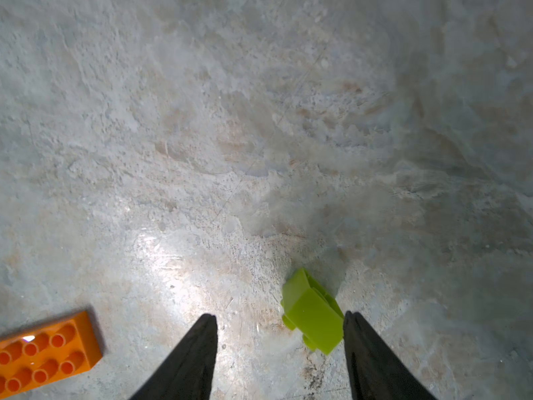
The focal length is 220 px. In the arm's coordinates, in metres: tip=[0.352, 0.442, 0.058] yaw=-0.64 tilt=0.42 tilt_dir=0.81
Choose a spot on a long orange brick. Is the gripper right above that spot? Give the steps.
Long orange brick: pixel (36, 356)
Going straight down, the gripper lands at: (273, 278)
Error right in the image ≈ -0.142 m
Error up in the image ≈ -0.041 m
Image right, in the arm's axes = (cos(yaw), sin(yaw)) = (cos(-0.64), sin(-0.64)) = (0.802, -0.597)
Image up, in the arm's axes = (-sin(yaw), cos(yaw)) = (0.597, 0.802)
Move = error right · image right + error up · image up = -0.142 · (0.802, -0.597) + (-0.041) · (0.597, 0.802) = (-0.138, 0.052) m
New position = tip + move = (0.352, 0.442) + (-0.138, 0.052) = (0.214, 0.494) m
Distance to move = √((-0.138)² + 0.052²) = 0.147 m
Lined up (within 0.02 m)? 0.147 ≥ 0.02, so no
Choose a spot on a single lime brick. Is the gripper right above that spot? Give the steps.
Single lime brick: pixel (311, 313)
Going straight down, the gripper lands at: (273, 278)
Error right in the image ≈ 0.019 m
Error up in the image ≈ -0.007 m
Image right, in the arm's axes = (cos(yaw), sin(yaw)) = (cos(-0.64), sin(-0.64)) = (0.802, -0.597)
Image up, in the arm's axes = (-sin(yaw), cos(yaw)) = (0.597, 0.802)
Move = error right · image right + error up · image up = 0.019 · (0.802, -0.597) + (-0.007) · (0.597, 0.802) = (0.011, -0.017) m
New position = tip + move = (0.352, 0.442) + (0.011, -0.017) = (0.363, 0.425) m
Distance to move = √(0.011² + (-0.017)²) = 0.02025 m
Lined up (within 0.02 m)? 0.02025 ≥ 0.02, so no
